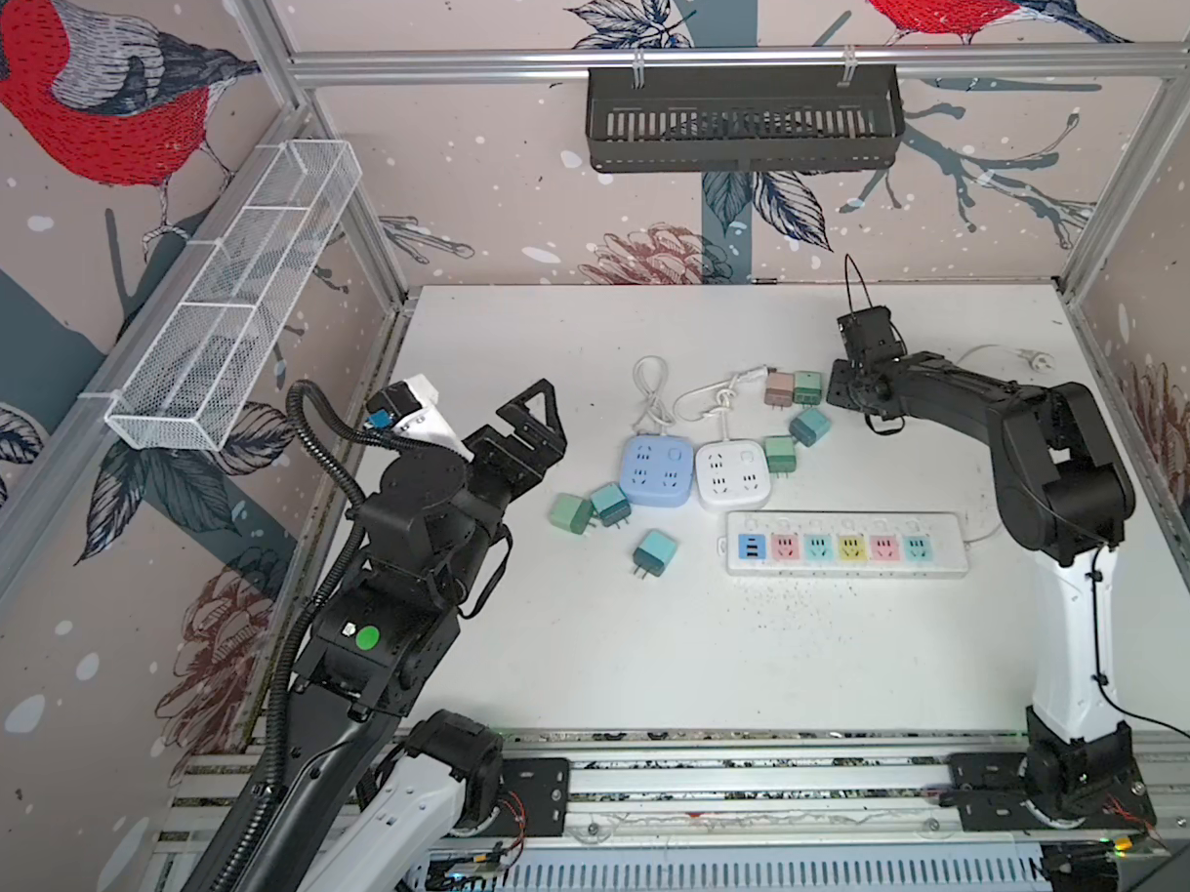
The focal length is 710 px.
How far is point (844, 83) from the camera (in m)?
0.95
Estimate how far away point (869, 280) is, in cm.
126.8
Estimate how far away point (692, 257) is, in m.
1.24
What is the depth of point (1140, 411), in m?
1.09
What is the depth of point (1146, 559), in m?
0.94
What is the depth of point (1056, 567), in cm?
59.7
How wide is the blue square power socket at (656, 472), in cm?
10.3
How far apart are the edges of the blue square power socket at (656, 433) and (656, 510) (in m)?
0.11
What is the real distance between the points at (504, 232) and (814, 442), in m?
0.61
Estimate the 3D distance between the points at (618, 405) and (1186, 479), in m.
0.81
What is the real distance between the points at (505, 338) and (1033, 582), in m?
0.84
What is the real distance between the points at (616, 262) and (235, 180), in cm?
56.8
